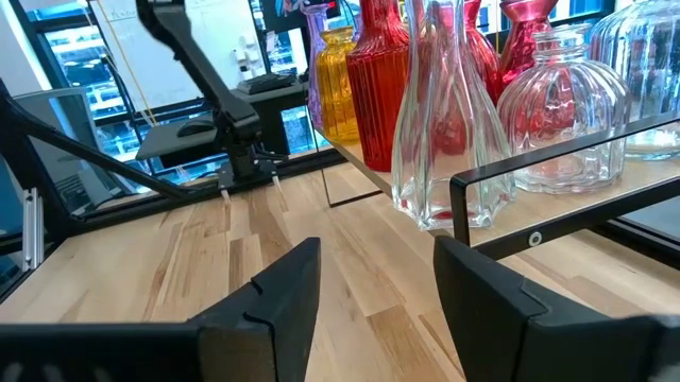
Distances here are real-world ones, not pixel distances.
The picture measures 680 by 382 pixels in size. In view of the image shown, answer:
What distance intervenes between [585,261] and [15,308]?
70.8 centimetres

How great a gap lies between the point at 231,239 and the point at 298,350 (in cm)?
49.0

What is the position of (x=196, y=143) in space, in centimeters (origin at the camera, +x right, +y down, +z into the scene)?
(-46.0, -15.0, 105.8)

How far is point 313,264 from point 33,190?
77.9 centimetres

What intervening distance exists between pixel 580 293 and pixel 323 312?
0.24 m

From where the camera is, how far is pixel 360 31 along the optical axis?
254 mm

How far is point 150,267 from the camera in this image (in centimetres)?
50.1

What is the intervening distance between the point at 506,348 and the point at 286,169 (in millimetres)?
727

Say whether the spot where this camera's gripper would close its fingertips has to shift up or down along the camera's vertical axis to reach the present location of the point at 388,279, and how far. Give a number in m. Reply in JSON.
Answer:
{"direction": "down", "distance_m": 0.077}

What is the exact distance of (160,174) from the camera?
3.467ft

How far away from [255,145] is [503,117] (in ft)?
2.09

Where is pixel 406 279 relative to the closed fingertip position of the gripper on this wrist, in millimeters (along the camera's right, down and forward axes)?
(55, 76, 264)

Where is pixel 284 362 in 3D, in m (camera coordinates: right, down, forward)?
(-0.012, 0.032, 0.066)

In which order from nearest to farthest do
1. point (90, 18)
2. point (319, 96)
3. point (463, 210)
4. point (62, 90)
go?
point (463, 210)
point (319, 96)
point (62, 90)
point (90, 18)

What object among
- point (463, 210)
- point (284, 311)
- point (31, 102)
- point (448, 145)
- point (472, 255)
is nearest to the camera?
point (284, 311)

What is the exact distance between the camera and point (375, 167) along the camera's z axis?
0.27m

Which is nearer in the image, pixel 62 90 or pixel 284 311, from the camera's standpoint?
pixel 284 311

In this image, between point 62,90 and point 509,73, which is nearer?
point 509,73

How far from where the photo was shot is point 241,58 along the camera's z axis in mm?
3193

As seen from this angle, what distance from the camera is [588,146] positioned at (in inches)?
6.00

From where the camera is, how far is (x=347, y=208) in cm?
56.4

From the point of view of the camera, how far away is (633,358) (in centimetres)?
4.1

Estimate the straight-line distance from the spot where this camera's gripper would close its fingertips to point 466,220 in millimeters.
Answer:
57

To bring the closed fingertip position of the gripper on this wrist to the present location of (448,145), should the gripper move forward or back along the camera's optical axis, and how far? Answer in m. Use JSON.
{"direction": "forward", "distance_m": 0.062}

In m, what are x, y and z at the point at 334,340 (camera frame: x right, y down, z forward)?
(-0.011, 0.134, 0.313)

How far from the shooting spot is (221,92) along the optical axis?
67.8 cm

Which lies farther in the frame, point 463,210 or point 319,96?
point 319,96
